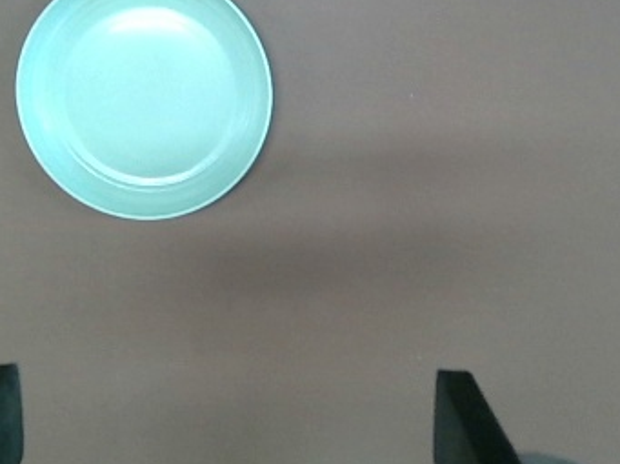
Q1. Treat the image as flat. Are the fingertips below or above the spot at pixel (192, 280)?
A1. below

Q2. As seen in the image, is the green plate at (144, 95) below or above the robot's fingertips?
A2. above

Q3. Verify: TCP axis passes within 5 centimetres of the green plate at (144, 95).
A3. no

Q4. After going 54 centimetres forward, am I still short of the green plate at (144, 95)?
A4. no

